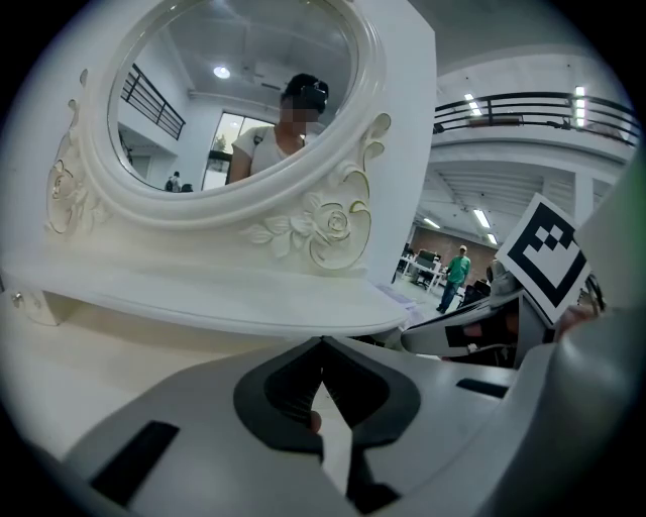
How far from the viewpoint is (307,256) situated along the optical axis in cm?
25.1

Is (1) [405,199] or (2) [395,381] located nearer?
(2) [395,381]

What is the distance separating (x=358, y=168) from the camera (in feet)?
0.744

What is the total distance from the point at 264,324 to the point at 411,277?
4400 mm

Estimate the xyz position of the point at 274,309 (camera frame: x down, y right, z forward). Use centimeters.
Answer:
(5.1, -5.0, 15.2)

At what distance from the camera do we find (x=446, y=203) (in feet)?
9.500

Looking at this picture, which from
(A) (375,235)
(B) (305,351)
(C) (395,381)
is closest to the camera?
(C) (395,381)

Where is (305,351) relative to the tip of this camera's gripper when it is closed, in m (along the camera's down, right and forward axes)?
(0.002, -0.018, -0.025)

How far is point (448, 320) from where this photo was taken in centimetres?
10.6

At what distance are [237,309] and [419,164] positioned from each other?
0.499 metres

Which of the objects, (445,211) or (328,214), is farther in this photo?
(445,211)

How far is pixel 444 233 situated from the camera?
3.610 meters

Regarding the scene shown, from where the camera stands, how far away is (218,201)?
0.166 metres

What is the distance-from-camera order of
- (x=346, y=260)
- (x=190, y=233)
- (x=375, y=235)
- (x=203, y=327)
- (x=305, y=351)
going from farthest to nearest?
1. (x=375, y=235)
2. (x=346, y=260)
3. (x=190, y=233)
4. (x=203, y=327)
5. (x=305, y=351)

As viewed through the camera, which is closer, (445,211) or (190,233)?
(190,233)

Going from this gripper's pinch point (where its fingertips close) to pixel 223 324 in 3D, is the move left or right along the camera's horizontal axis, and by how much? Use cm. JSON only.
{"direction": "left", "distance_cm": 9.4}

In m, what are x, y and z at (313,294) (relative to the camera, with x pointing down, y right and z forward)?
(0.047, -0.012, 0.210)

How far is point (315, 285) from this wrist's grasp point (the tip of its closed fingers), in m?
0.132

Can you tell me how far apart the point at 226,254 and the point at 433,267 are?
14.847 ft

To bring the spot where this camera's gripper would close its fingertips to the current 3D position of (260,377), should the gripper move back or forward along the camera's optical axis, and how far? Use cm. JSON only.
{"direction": "back", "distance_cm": 5.7}

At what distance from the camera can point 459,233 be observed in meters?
3.332

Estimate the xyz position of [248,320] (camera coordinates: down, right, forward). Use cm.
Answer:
(5.4, -6.6, 12.5)

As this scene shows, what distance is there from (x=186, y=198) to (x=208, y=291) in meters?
0.124

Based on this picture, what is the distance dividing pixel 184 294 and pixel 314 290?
16.3 cm

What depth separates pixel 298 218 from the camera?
0.228 metres

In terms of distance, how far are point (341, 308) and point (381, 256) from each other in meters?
0.220

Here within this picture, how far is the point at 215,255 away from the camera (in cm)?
19.7
